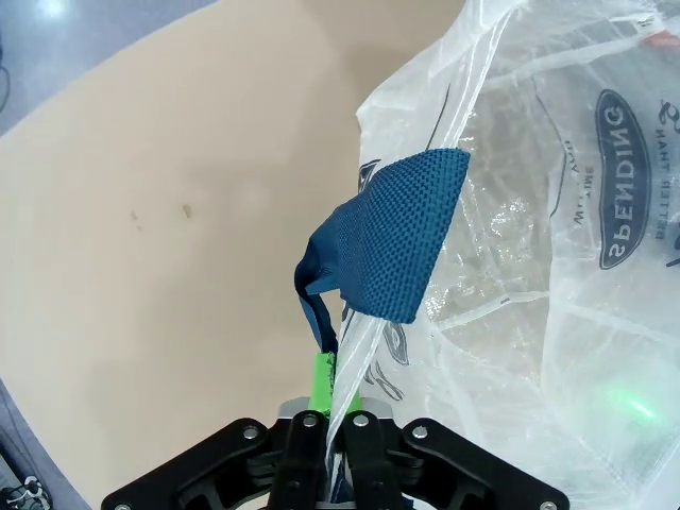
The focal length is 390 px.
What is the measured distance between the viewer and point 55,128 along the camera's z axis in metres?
0.317

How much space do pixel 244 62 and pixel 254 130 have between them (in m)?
0.070

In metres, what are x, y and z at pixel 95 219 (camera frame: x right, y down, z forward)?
(-0.251, -0.042, 0.340)

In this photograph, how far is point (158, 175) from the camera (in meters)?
0.340

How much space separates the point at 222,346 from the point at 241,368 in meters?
0.030

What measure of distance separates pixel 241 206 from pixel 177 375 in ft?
0.634

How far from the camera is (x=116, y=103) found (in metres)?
0.322

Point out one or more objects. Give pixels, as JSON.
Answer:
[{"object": "bag wall", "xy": [553, 265]}, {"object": "strap", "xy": [389, 240]}]

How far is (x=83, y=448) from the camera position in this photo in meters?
0.383

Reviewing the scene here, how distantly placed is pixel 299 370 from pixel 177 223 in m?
0.191

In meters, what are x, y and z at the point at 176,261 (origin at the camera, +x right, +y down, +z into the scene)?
(-0.160, 0.002, 0.356)

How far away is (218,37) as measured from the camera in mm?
321

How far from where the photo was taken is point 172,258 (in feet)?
1.164

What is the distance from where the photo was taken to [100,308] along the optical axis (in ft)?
1.168

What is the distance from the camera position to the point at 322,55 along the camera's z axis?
1.094 ft

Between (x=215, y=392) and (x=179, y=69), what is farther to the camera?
(x=215, y=392)

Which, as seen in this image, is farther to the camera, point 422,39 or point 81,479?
point 81,479
